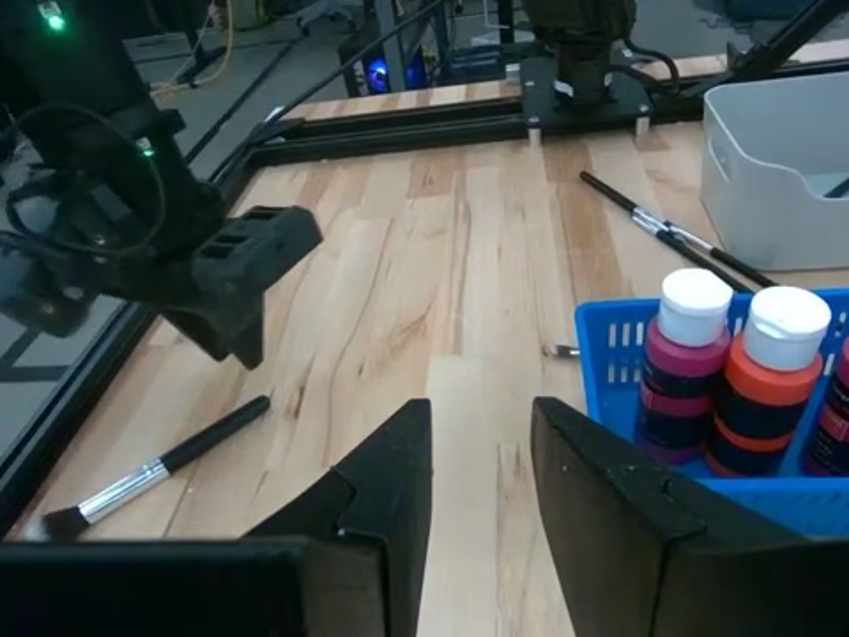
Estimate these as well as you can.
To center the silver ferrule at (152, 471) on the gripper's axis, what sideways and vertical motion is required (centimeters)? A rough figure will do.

left: 17 cm, then down: 14 cm

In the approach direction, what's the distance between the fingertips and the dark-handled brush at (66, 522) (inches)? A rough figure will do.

about 6 in

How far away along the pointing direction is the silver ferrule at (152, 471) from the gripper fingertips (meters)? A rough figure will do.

about 0.18 m

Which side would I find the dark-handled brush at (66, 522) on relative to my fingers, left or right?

left

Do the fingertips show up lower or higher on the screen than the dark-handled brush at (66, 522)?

higher

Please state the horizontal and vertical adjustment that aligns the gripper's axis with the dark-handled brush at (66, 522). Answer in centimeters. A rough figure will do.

left: 21 cm, then down: 15 cm

